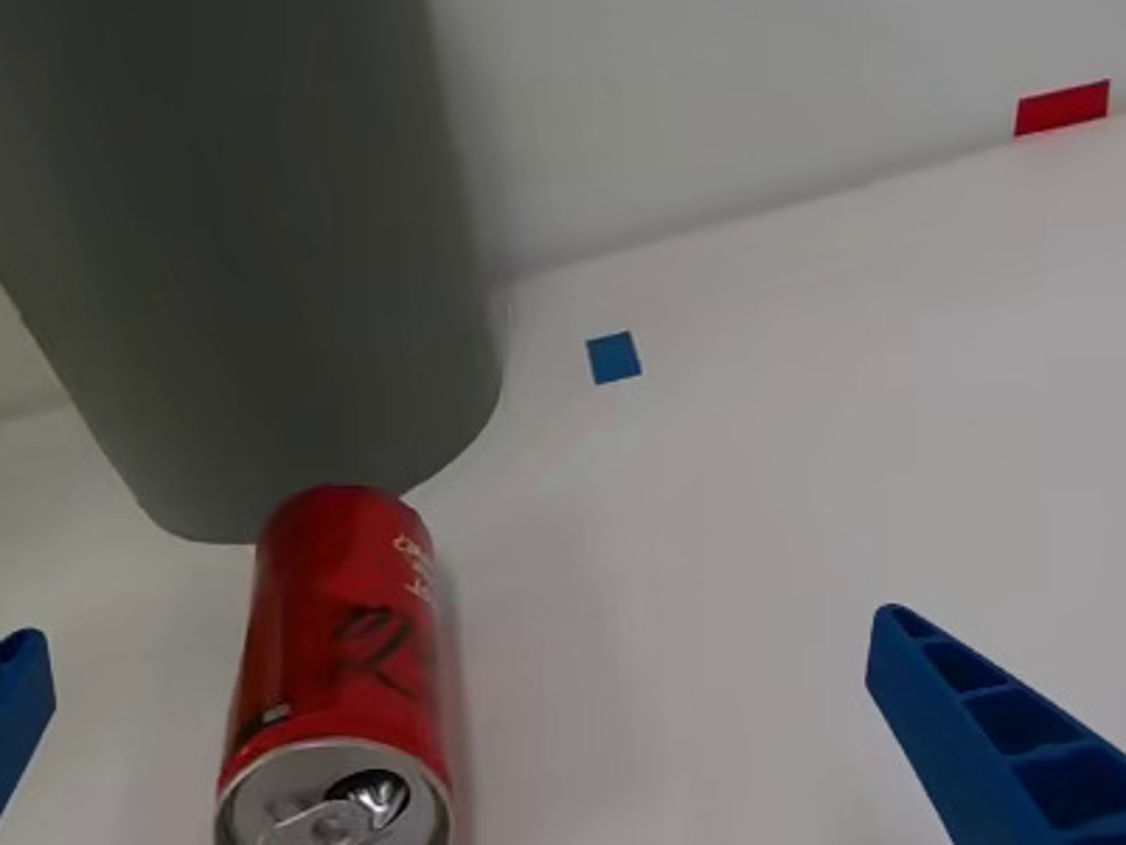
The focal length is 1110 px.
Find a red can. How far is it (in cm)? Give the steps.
Pixel: (332, 767)
Edges: (234, 700), (436, 700)
Size in the image = 436 - 234 = 202 px
True size ≈ 4.7 cm
Distance from the camera = focal length × true size / size in the image = 1110 × 4.7 / 202 = 25.8 cm
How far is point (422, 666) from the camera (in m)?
0.26
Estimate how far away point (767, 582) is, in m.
0.31
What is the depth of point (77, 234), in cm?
34.0
